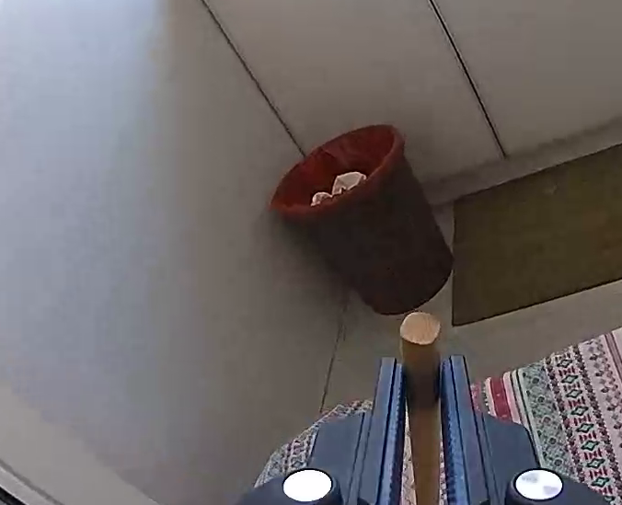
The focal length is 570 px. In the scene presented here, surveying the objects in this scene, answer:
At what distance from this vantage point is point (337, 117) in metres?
1.159

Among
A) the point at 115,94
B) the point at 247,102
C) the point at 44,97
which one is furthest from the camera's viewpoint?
the point at 247,102

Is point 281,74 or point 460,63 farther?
point 281,74

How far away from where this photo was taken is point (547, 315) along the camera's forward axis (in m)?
0.886

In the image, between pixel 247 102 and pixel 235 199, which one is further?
pixel 247 102

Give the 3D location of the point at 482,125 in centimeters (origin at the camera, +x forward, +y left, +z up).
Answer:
(109.5, -34.4, 26.0)

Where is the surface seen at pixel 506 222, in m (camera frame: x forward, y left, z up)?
(1.117, -0.400, 0.062)

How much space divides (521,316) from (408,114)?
18.52 inches

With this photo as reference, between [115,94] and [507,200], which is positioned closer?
[115,94]

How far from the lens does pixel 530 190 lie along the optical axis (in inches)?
45.04

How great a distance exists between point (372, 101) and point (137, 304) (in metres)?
0.637

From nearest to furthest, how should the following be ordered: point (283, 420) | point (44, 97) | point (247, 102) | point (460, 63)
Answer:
1. point (44, 97)
2. point (283, 420)
3. point (460, 63)
4. point (247, 102)

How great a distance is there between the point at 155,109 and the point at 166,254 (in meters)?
0.237

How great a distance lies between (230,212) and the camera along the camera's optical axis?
3.197 feet

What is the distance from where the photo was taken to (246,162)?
3.460 ft

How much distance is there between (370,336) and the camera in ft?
3.643

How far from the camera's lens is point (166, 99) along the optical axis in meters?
0.899

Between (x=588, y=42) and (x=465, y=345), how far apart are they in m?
0.611

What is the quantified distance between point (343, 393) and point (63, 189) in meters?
0.626

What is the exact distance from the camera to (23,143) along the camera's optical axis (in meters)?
0.639

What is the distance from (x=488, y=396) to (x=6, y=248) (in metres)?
0.546

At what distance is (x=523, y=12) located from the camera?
0.912 meters

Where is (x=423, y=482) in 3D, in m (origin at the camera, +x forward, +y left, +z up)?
(0.147, -0.029, -0.064)
